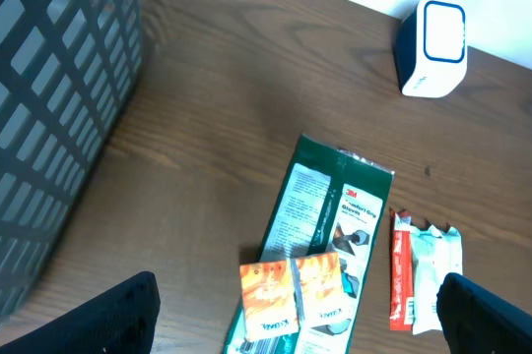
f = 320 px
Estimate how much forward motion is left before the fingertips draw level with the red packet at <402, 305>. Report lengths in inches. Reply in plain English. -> Moving straight along its axis, the tool tip reaches the level of the red packet at <402, 305> after 8.5 inches.
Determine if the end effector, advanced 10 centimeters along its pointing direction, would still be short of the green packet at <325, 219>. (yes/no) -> Yes
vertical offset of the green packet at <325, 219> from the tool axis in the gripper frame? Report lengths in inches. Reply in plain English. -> In gripper coordinates, the vertical correction needed to align with the green packet at <325, 219> is 6.0 inches down.
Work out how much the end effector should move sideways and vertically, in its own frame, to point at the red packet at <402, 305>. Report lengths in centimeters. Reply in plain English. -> To center the red packet at <402, 305> on the tool axis, the gripper moves 13.2 centimeters right and 24.5 centimeters down.
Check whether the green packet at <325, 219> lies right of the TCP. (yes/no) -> Yes
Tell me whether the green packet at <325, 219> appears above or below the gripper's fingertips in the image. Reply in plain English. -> In the image, the green packet at <325, 219> is above the gripper's fingertips.
